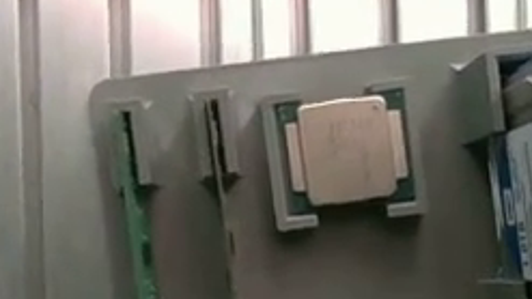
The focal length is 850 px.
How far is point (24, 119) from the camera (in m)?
0.37
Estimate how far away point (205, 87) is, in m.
0.37
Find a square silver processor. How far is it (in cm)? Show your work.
Position in the image: (347, 143)
Edges: (288, 158), (404, 143)
Size in pixels = √((404 - 288)² + (158 - 143)²) = 117 px
Physical size ≈ 4.9 cm
Distance = focal length × physical size / size in pixels = 850 × 4.9 / 117 = 35.6 cm
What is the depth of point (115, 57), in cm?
37.7
